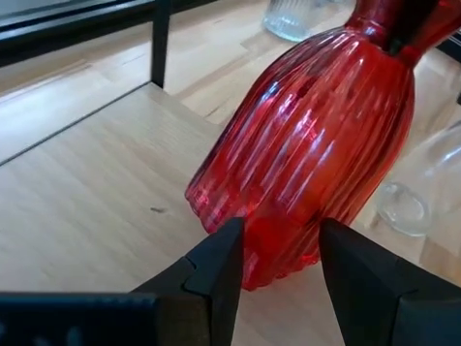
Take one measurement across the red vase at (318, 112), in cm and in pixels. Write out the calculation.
Actual size ~ 5.4 cm
Edges: (260, 75), (393, 161)
Size in the image = sqrt((393 - 260)**2 + (161 - 75)**2) = 158 px
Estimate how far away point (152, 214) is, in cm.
14.2
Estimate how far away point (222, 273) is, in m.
0.066
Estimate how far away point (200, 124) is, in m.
0.185
